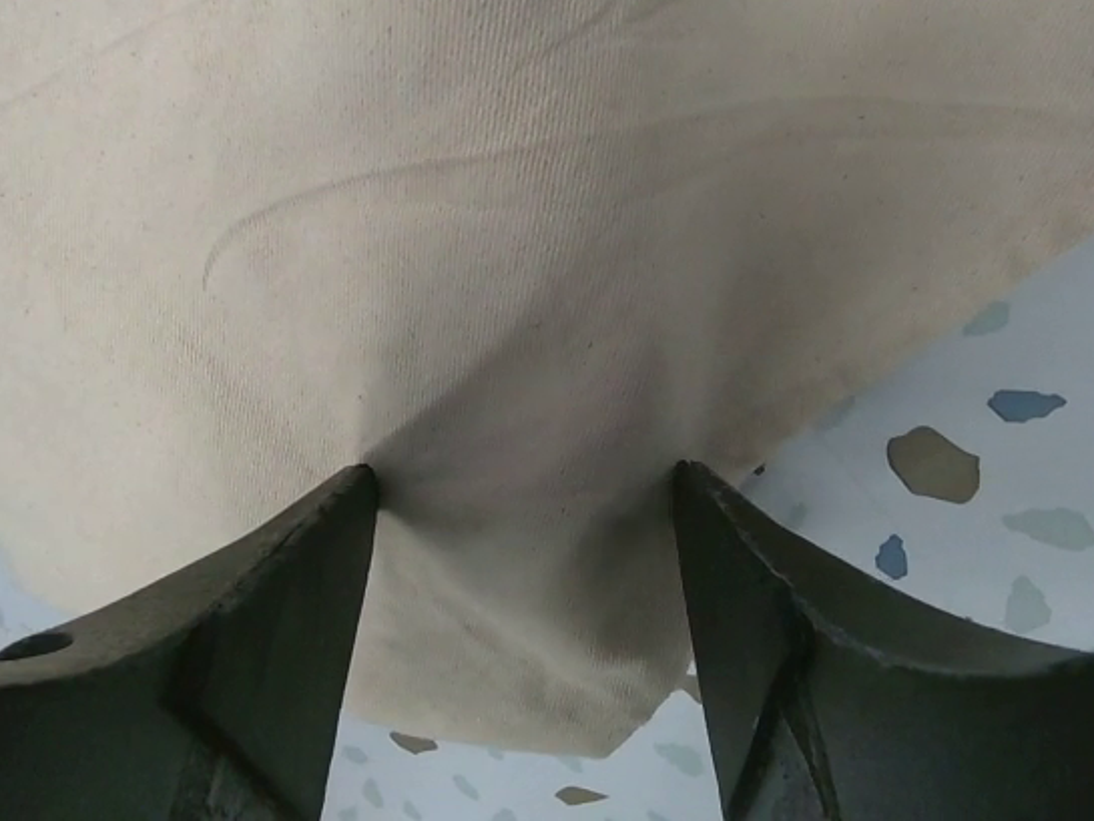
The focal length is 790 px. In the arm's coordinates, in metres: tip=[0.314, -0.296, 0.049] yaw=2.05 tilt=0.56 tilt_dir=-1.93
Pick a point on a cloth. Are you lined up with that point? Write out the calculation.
Cloth: pixel (514, 183)
Spot straight below the gripper: (527, 475)
Gap right in the picture ≈ 0.001 m
Gap up in the picture ≈ 0.056 m
Picture right, in the arm's axes = (cos(yaw), sin(yaw)) = (cos(2.05), sin(2.05)) = (-0.461, 0.887)
Picture up, in the arm's axes = (-sin(yaw), cos(yaw)) = (-0.887, -0.461)
Move = gap right · picture right + gap up · picture up = 0.001 · (-0.461, 0.887) + 0.056 · (-0.887, -0.461) = (-0.050, -0.025) m
Goal = tip + move = (0.314, -0.296) + (-0.050, -0.025) = (0.264, -0.321) m
Length of the move = √((-0.050)² + (-0.025)²) = 0.056 m
Lined up (within 0.02 m)? 0.056 ≥ 0.02, so no
